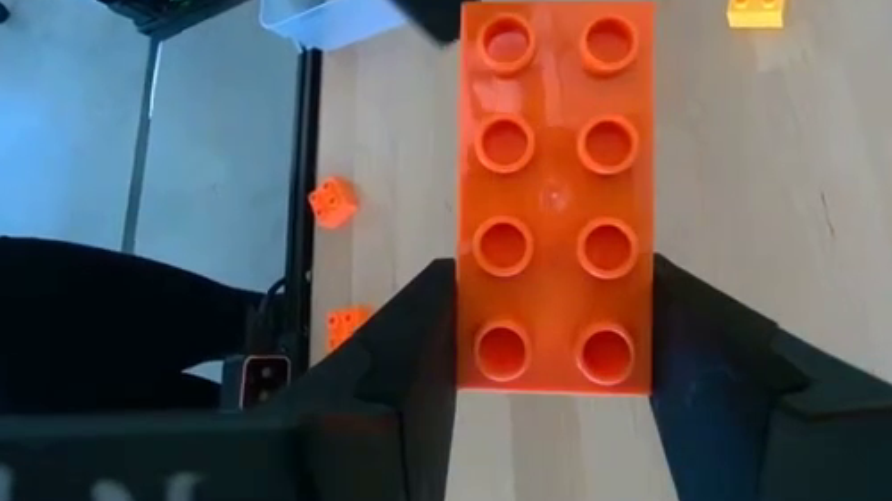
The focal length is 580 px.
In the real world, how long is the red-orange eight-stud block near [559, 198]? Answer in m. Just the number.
0.06
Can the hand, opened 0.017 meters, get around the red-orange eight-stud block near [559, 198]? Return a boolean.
false
